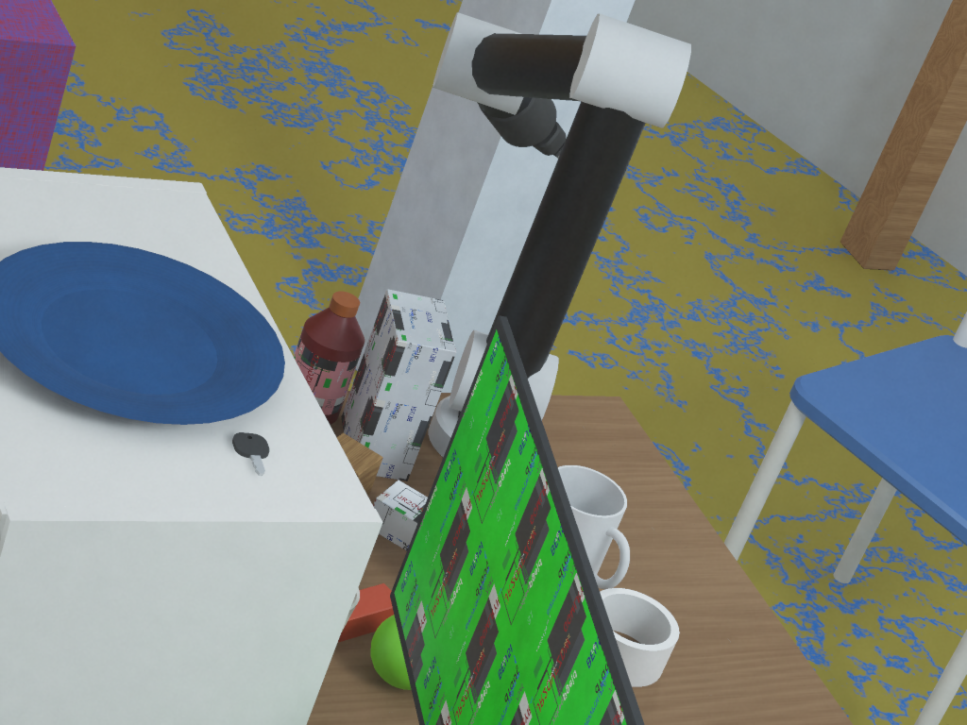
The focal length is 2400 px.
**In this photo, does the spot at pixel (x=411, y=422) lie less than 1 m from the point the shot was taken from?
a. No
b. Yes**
a

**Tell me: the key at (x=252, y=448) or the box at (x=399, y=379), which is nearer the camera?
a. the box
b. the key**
b

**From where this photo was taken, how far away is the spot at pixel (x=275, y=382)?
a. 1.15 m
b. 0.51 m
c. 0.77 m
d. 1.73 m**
d

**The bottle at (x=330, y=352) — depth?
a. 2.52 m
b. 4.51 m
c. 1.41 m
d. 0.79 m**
a

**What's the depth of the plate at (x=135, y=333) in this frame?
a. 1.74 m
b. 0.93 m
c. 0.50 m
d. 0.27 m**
a

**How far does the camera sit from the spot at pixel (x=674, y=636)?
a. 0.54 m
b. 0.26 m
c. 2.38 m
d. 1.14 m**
c

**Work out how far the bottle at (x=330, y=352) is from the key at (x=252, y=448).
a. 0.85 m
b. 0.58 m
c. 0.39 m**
a

